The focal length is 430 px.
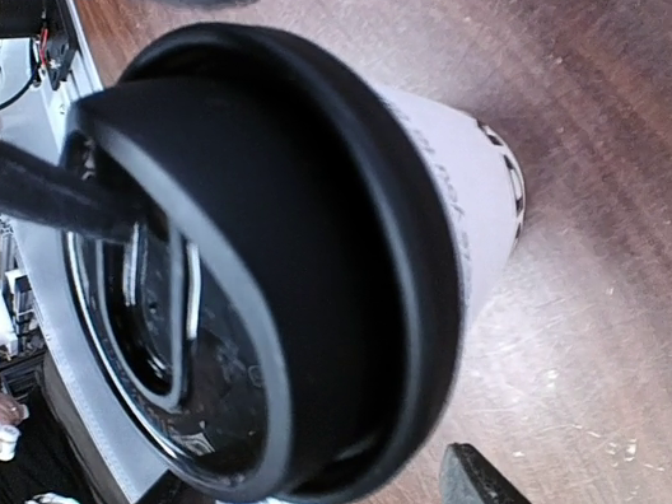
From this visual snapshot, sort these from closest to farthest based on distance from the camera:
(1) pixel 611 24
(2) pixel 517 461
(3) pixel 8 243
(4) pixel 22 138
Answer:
(1) pixel 611 24, (2) pixel 517 461, (4) pixel 22 138, (3) pixel 8 243

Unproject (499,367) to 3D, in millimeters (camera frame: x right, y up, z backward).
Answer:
(65, -46, -160)

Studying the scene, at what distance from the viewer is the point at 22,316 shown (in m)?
0.686

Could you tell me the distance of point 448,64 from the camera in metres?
0.141

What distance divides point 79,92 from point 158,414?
1.214 ft

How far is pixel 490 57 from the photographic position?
0.430ft

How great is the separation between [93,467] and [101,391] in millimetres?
425

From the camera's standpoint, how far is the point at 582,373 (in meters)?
0.139

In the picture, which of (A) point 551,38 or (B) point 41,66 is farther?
(B) point 41,66

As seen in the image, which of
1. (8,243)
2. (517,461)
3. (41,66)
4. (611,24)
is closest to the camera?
(611,24)

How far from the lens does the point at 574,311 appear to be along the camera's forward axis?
0.448ft

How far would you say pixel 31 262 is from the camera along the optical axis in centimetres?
57.0

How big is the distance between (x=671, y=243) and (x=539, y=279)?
4.9 cm

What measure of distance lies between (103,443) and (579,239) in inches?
27.61

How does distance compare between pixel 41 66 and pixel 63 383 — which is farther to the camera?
pixel 63 383

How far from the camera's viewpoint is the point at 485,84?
0.445 feet

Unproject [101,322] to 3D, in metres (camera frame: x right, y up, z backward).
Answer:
(-0.042, -0.013, -0.068)

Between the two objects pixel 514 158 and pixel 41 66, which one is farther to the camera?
pixel 41 66

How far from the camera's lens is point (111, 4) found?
26.5 centimetres

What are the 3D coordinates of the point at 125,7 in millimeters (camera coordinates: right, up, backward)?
(-152, 177, -252)

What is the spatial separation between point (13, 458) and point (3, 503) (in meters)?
0.109

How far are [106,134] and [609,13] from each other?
0.141 m

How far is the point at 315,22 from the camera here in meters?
0.168
